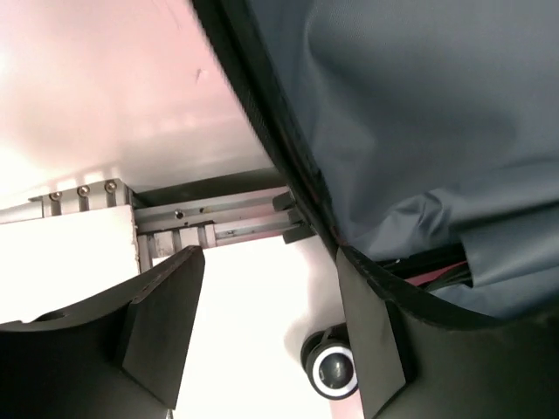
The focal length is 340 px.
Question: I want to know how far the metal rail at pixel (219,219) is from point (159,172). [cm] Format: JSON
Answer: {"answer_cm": 9.1}

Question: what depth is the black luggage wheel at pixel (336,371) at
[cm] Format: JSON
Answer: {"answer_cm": 32.6}

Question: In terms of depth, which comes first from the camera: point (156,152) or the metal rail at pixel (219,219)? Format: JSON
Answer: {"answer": "point (156,152)"}

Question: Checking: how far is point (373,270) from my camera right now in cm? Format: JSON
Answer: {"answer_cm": 11.0}

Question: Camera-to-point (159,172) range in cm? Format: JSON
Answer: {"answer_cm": 38.6}

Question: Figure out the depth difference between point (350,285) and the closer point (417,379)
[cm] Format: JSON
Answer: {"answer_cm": 5.7}

